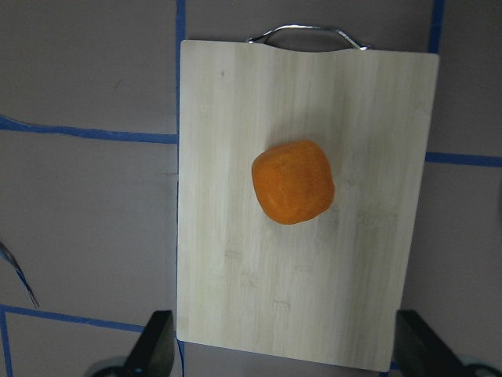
### i need the depth for the orange
(Unit: mm) Use a full sentence.
The photo places the orange at a depth of 300 mm.

### What's the orange's width? (Unit: mm) Use a full sentence.
The breadth of the orange is about 67 mm.

